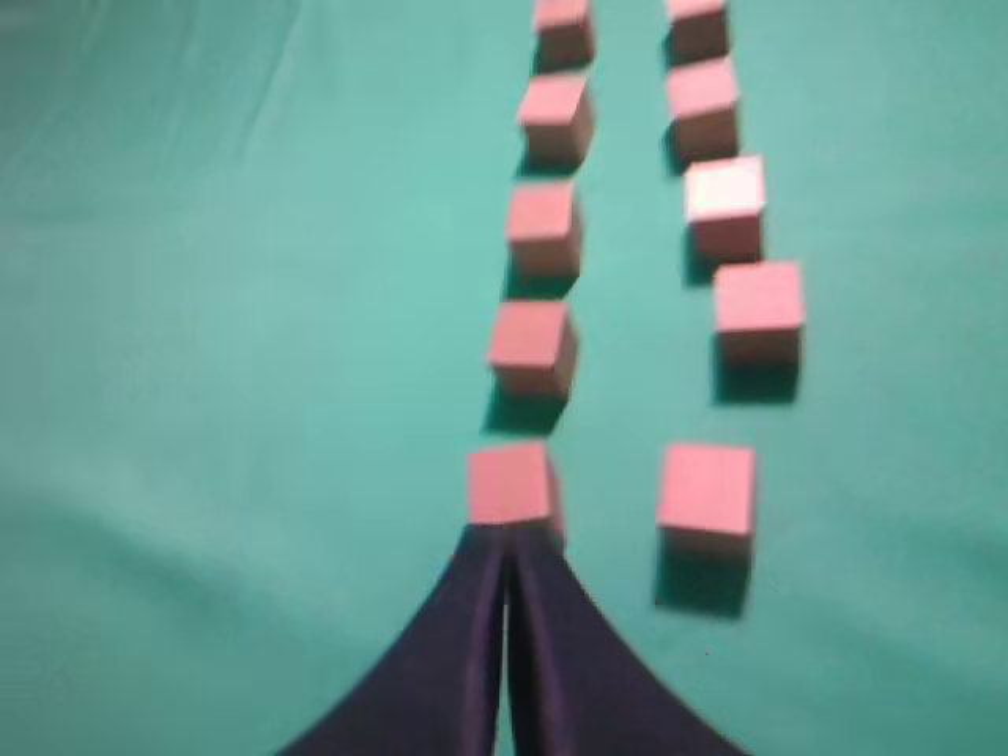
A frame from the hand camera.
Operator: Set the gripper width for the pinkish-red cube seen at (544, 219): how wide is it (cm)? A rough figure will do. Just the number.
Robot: 3
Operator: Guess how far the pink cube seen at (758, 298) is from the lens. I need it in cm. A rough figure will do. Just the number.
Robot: 30
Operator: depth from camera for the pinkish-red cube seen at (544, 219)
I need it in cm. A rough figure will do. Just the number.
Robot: 35
